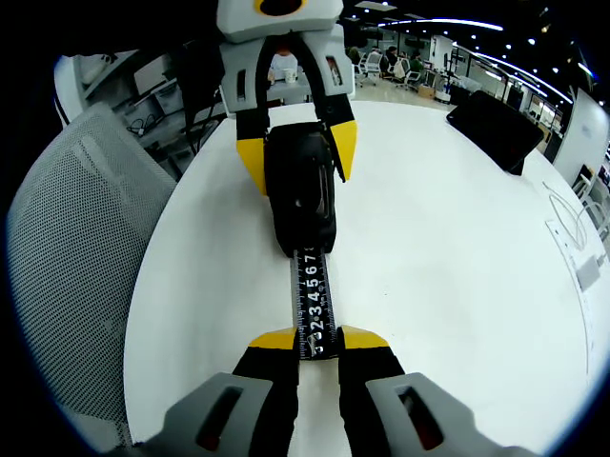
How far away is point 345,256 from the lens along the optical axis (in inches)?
6.23

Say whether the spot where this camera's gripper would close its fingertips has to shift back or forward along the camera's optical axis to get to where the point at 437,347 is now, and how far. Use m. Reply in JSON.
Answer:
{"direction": "back", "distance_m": 0.020}

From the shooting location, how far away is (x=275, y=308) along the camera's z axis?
13.5 cm

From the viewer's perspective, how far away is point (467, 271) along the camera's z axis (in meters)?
0.137

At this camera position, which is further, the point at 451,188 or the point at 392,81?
the point at 392,81

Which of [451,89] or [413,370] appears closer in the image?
[413,370]

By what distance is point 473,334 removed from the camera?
0.104m

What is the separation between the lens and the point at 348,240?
168 mm

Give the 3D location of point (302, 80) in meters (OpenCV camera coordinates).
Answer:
(-0.056, -0.828, 0.862)

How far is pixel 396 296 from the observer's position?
5.26 inches

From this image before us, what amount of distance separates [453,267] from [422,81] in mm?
5322

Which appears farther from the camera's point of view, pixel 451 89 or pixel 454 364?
pixel 451 89

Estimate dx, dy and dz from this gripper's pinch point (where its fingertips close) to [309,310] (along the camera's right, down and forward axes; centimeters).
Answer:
(-0.6, -1.1, 0.1)

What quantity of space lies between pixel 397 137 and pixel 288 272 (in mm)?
281

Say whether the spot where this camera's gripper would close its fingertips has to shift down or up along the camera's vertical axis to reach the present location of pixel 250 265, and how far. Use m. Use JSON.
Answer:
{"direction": "up", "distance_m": 0.036}

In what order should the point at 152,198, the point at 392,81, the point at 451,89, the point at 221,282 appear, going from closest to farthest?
1. the point at 221,282
2. the point at 152,198
3. the point at 451,89
4. the point at 392,81

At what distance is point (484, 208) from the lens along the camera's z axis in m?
0.181

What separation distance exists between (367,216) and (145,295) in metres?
0.233

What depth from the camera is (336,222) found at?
181 millimetres

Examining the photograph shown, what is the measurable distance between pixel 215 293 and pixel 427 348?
16.4 centimetres

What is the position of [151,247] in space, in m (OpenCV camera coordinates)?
(-0.187, 0.015, 0.179)

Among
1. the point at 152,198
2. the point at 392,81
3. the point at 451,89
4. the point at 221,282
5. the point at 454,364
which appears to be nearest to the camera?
the point at 454,364

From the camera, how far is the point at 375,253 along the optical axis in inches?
6.20

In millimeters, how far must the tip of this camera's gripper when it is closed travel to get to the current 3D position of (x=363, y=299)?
37

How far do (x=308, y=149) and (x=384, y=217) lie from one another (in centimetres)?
10.3

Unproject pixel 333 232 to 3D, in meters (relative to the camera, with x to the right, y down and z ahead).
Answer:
(0.014, -0.001, 0.145)

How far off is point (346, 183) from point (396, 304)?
0.137 metres
